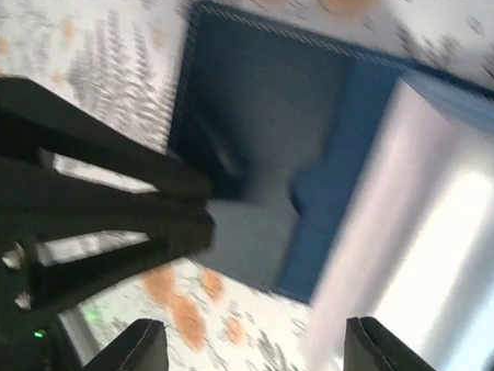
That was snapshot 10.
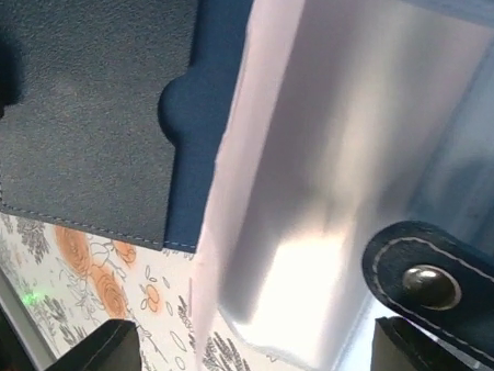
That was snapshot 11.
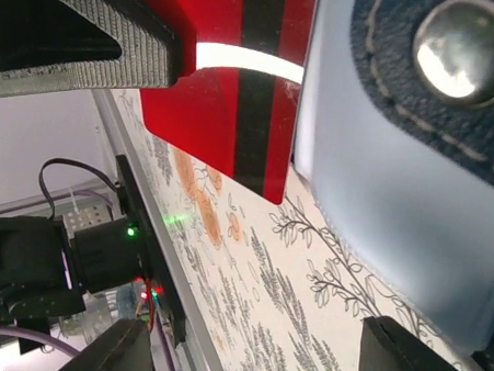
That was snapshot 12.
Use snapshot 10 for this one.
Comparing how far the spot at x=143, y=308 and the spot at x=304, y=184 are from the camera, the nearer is the spot at x=304, y=184.
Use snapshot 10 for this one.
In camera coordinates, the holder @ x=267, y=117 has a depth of 171 millimetres.
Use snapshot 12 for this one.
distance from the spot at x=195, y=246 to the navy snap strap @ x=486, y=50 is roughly 268 millimetres
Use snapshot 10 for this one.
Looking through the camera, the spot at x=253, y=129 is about 175 millimetres away.
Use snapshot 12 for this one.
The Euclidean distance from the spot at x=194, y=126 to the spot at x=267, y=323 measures 102 millimetres.
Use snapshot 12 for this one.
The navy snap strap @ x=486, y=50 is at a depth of 38 millimetres.
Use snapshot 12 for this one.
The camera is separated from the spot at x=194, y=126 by 135 millimetres.
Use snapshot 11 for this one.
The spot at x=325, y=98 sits 79 millimetres from the camera.
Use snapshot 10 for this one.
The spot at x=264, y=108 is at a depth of 171 millimetres.
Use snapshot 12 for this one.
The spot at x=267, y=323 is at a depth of 200 millimetres.
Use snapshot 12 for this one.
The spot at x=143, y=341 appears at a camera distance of 91 millimetres.
